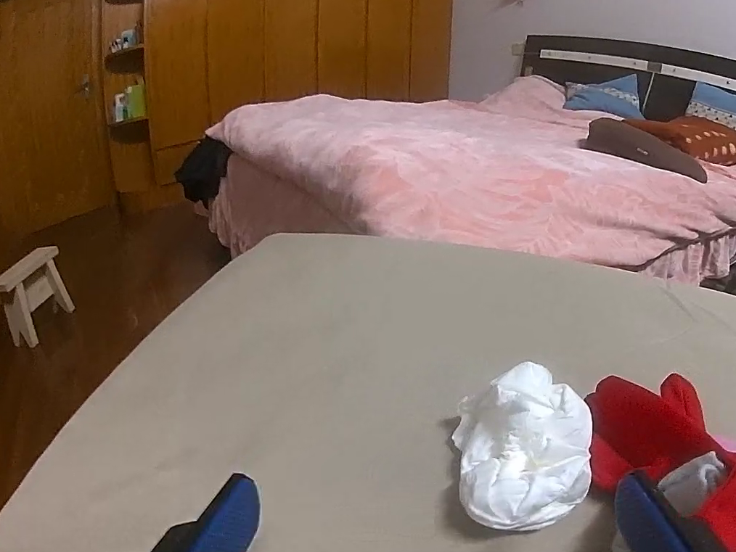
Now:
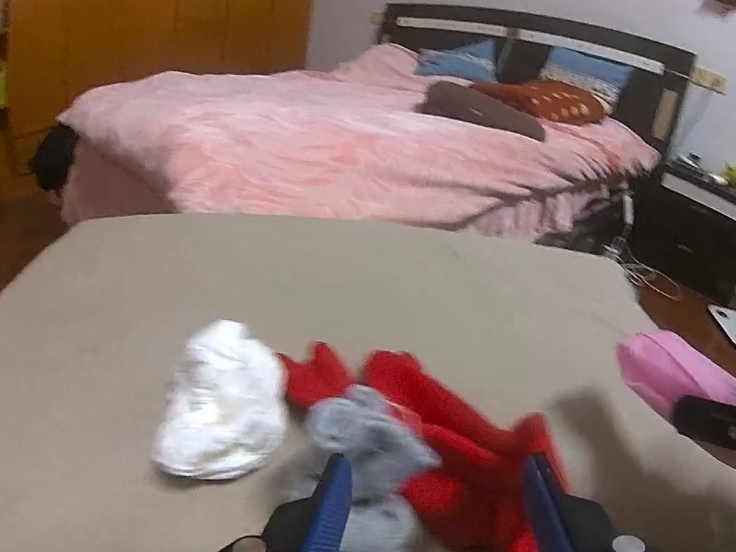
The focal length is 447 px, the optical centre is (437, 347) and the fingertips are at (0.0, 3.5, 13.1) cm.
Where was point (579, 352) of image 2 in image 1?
out of view
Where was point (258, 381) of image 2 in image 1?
[577, 431]
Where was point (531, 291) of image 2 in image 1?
out of view
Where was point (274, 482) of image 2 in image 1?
[598, 538]
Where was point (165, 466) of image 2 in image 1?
[480, 517]
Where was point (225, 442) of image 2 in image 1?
[554, 495]
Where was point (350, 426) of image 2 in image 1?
[718, 484]
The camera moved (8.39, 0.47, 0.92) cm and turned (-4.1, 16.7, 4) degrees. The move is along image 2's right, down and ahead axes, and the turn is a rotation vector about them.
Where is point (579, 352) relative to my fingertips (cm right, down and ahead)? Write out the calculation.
In image 1: out of view, so can't triangulate
Estimated depth ~ 29.2 cm
Right of the camera ~ 9.7 cm
Down from the camera ~ 0.4 cm
From the fingertips = (right, down, depth) - fingertips = (9.7, 0.4, 29.2) - (0.0, 3.5, 13.1) = (9.7, -3.1, 16.1) cm
Between the fingers? no
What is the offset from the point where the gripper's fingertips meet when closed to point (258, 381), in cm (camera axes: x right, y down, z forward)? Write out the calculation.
In image 1: (577, 431)
Lens distortion: too large to triangulate
Estimated depth ~ 17.9 cm
Right of the camera ~ -7.6 cm
Down from the camera ~ 1.5 cm
From the fingertips = (right, down, depth) - fingertips = (-7.6, 1.5, 17.9) - (0.0, 3.5, 13.1) = (-7.6, -2.0, 4.8) cm
Between the fingers? no
